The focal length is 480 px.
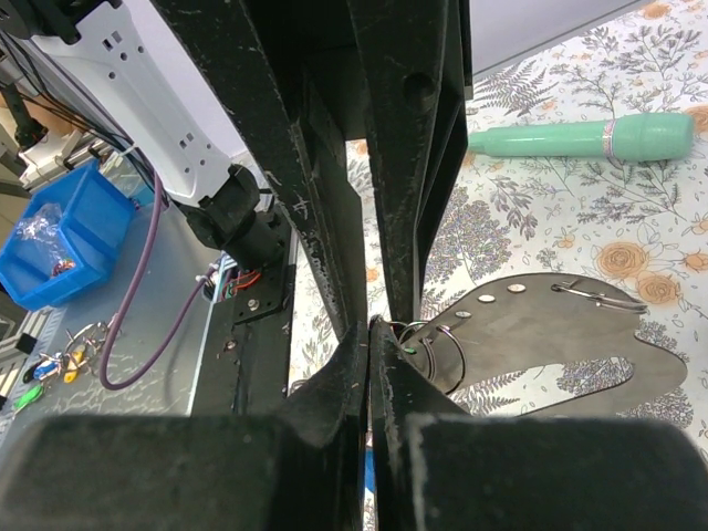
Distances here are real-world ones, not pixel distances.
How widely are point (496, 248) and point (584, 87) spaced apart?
250 millimetres

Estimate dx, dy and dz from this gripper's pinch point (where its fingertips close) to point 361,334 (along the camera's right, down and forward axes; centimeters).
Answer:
(-0.3, -0.2, -2.3)

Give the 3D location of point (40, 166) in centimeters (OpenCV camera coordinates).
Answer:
(-84.7, -26.8, 132.0)

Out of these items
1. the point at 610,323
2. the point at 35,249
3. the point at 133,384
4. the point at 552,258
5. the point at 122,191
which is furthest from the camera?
the point at 122,191

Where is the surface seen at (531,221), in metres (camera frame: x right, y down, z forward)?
(0.178, -0.044, 0.472)

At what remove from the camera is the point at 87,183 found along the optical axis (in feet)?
2.772

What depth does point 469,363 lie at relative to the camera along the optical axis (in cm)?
40.9

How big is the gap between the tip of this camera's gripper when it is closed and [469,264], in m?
0.346

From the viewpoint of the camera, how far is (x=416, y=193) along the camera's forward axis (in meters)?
0.127

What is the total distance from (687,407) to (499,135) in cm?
33.7

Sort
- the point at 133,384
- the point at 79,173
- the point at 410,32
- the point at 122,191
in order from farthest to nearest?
the point at 122,191
the point at 79,173
the point at 133,384
the point at 410,32

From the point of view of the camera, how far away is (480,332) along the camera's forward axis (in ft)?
1.384

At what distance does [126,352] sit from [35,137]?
96.6 cm

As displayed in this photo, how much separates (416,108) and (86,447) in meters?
0.101

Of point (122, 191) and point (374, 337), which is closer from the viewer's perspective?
point (374, 337)

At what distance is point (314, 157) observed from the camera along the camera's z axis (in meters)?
0.132

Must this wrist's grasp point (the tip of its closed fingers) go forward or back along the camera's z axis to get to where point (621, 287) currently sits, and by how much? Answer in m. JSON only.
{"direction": "forward", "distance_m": 0.236}

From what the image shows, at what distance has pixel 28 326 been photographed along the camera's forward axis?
2.764 ft

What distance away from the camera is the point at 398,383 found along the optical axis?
0.092 meters

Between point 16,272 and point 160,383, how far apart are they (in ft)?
1.378

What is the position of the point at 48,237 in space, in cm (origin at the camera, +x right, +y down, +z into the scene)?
(-50.3, -4.6, 80.3)

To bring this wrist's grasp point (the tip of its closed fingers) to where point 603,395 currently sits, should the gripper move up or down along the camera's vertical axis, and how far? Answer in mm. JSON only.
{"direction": "down", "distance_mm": 76}

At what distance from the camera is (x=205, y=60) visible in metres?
0.112

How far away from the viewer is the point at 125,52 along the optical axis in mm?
399

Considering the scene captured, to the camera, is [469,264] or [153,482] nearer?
[153,482]

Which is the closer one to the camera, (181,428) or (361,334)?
(181,428)

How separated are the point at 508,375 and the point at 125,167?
0.970 m
